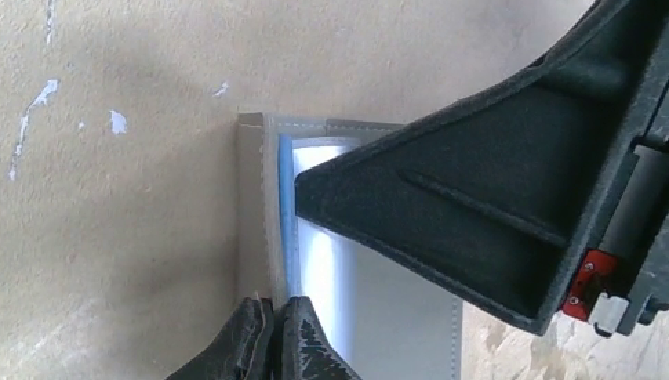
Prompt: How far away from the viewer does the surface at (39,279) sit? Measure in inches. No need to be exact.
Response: 7 in.

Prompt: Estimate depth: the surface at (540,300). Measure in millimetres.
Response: 148 mm.

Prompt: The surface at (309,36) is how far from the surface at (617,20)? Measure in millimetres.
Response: 110 mm.

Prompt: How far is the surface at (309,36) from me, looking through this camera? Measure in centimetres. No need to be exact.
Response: 22 cm.

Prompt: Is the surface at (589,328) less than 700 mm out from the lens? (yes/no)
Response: Yes.

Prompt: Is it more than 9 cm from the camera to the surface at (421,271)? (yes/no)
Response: Yes.

